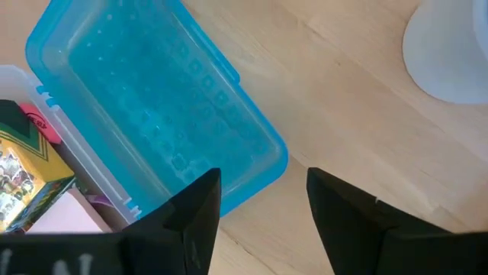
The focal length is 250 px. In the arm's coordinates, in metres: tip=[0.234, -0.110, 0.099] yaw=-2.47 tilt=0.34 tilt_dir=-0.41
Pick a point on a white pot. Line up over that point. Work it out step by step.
White pot: at (450, 46)
Where the gripper would land: (275, 153)
Offset right in the image ~ 0.101 m
Offset up in the image ~ 0.071 m
Image right, in the arm's axes = (cos(yaw), sin(yaw)) = (cos(-2.47), sin(-2.47)) = (-0.783, -0.622)
Image up, in the arm's axes = (-sin(yaw), cos(yaw)) = (0.622, -0.783)
Move = offset right * image right + offset up * image up = 0.101 * (-0.783, -0.622) + 0.071 * (0.622, -0.783) = (-0.035, -0.118) m
Goal = tip + move = (0.234, -0.110) + (-0.035, -0.118) = (0.199, -0.228) m
Distance to move = sqrt((-0.035)**2 + (-0.118)**2) = 0.123 m
Lined up to begin with (within 0.02 m)? 0.123 >= 0.02, so no
